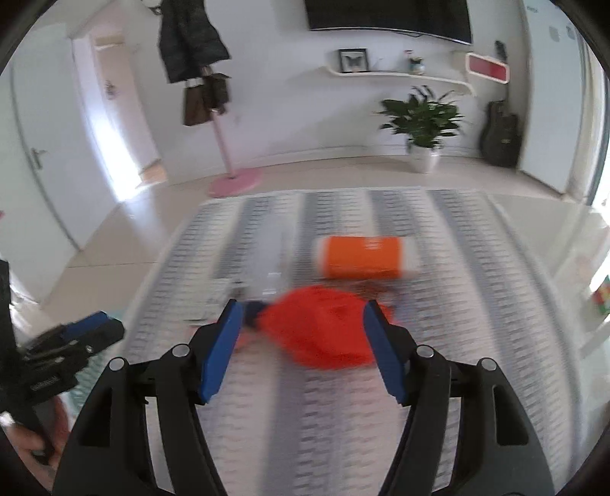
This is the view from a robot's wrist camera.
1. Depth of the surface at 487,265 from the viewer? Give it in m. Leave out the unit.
0.265
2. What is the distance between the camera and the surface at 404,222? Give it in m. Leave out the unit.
0.357
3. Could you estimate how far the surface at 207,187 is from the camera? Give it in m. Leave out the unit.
1.555
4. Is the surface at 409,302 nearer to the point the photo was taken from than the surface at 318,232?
yes
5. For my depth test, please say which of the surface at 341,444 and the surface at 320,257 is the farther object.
surface at 320,257
